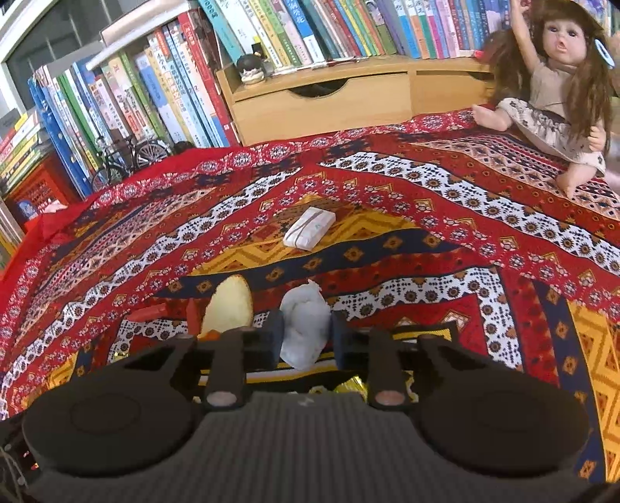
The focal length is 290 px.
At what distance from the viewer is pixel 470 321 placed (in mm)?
161

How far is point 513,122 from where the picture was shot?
0.27m

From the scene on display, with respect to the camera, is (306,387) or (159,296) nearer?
(306,387)

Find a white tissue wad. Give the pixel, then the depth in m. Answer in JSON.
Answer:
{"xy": [304, 321], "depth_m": 0.126}

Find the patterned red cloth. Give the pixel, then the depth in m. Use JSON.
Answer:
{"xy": [426, 186], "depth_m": 0.251}

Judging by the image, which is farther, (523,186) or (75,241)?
(75,241)

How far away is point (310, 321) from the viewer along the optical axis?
0.13 m

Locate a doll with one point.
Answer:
[550,85]

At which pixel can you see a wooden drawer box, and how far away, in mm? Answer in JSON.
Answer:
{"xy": [322, 97], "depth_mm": 335}

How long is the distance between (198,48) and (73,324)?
376 mm

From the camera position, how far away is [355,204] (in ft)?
0.85

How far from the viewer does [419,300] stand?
181 mm

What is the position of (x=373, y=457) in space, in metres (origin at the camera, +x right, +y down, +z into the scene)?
(0.011, 0.037, 0.039)

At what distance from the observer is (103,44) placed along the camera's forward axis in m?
0.29

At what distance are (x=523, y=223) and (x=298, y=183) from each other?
23.1cm

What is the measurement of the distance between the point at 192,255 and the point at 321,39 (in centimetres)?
35.0

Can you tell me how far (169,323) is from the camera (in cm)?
21.4

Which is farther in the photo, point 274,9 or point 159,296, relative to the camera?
point 274,9

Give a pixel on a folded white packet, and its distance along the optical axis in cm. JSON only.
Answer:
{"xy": [309, 232], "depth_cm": 23.5}

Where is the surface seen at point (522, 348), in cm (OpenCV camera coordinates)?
(13.7, 6.4, 13.8)

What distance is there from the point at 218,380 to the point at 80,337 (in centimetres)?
27.7

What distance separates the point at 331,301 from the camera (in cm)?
19.4
